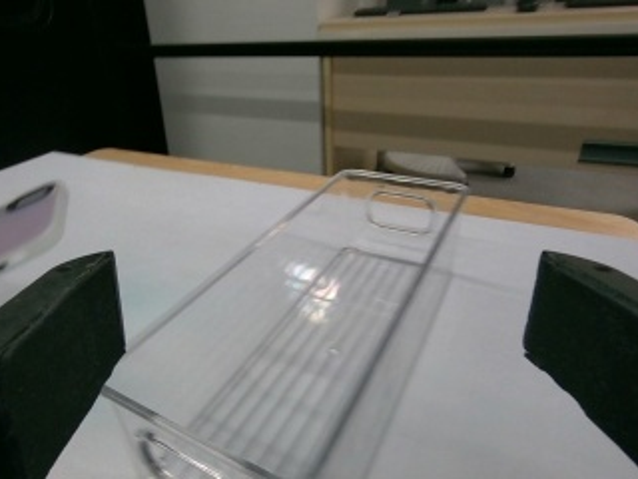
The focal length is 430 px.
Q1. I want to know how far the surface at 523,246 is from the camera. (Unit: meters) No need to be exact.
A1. 0.38 meters

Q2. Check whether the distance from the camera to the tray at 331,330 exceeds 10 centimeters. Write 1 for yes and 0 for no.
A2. 1

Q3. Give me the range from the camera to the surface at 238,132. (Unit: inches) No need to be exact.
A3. 67 inches

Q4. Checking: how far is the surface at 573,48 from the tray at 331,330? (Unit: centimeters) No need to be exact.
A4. 95 centimeters

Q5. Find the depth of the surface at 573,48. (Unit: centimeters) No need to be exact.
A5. 94 centimeters

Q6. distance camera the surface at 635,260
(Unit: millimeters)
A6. 362 millimeters

